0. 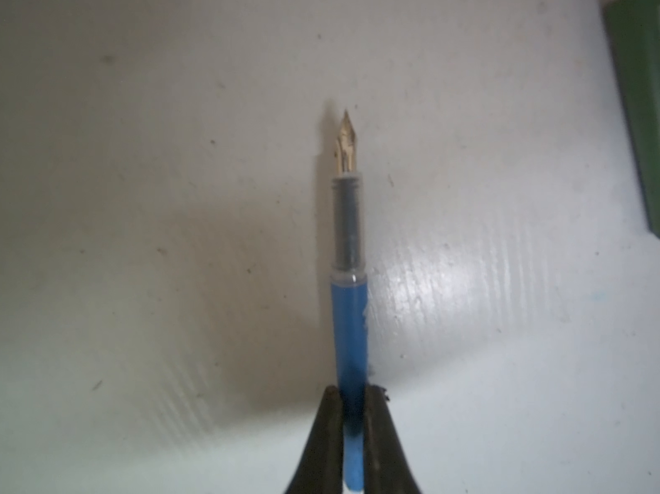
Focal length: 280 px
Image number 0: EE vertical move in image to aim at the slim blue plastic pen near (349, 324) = up
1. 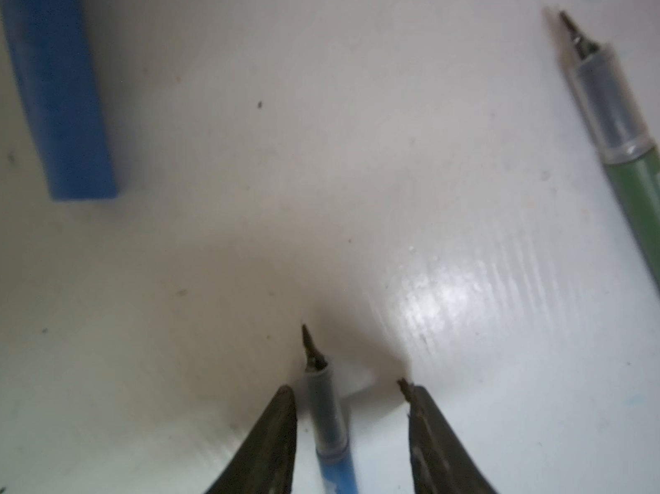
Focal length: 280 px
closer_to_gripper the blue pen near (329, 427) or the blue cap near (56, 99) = blue pen
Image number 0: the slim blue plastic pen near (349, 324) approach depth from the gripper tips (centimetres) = 1
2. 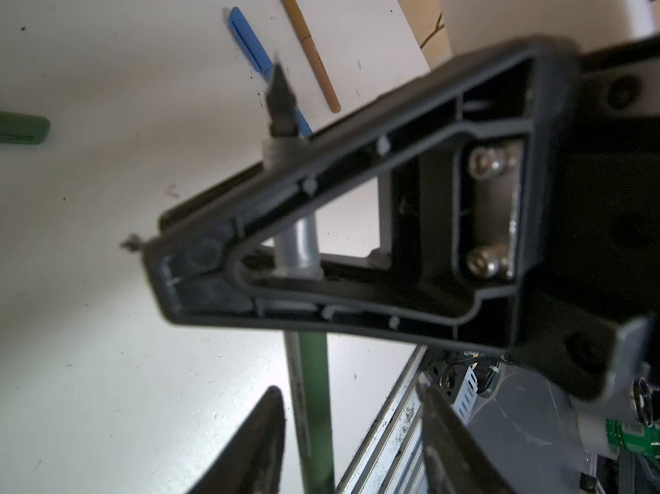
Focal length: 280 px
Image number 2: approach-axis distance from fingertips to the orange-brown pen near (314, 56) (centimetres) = 32
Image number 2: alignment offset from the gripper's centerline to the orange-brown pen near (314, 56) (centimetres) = left by 4 / up by 12
